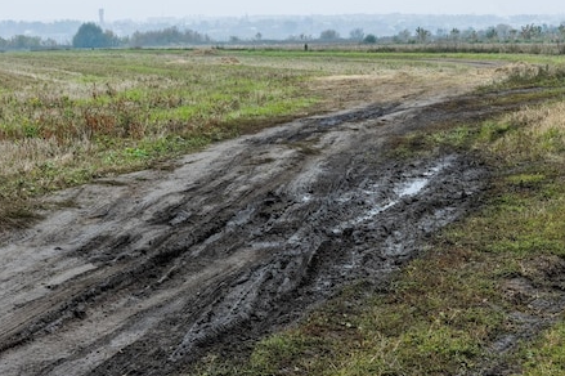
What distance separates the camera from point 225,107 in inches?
879

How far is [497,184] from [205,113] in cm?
1108

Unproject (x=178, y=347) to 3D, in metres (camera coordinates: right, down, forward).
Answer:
(-0.93, 1.41, 6.02)

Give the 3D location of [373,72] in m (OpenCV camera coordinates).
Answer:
(5.31, -6.68, 39.57)

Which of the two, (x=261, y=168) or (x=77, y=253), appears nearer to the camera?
(x=77, y=253)

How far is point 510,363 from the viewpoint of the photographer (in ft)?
18.0

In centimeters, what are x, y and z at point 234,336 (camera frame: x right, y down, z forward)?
(-44, 137, 622)

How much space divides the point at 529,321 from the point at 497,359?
92cm

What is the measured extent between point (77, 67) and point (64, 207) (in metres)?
46.2

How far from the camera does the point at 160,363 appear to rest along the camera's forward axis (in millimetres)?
5709

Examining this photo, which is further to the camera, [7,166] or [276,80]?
[276,80]

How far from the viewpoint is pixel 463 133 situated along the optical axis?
16781 millimetres

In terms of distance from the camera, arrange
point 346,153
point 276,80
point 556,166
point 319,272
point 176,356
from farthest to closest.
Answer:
point 276,80 > point 346,153 > point 556,166 > point 319,272 > point 176,356

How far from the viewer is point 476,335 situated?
5.99 metres

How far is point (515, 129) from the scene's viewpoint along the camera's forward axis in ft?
53.8

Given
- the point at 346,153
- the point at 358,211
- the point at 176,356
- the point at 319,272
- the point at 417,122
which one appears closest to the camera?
the point at 176,356

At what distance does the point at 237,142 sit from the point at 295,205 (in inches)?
231

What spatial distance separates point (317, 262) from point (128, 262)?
90.0 inches

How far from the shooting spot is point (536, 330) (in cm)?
609

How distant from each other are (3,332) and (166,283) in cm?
182

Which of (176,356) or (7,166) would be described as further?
(7,166)

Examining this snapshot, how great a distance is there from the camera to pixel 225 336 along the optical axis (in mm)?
6225

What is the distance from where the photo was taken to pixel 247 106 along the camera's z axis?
891 inches
